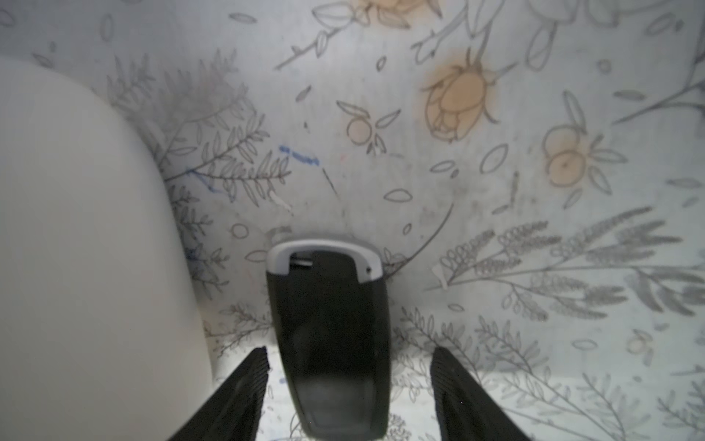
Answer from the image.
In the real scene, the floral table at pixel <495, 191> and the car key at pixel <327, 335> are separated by 3 in, point to point.
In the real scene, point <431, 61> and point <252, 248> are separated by 3 in, point to point.
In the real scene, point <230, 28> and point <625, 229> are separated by 5 in, point to point.
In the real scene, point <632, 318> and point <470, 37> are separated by 4 in, point to point.
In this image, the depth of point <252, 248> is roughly 4 in.
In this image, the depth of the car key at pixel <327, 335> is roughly 3 in.
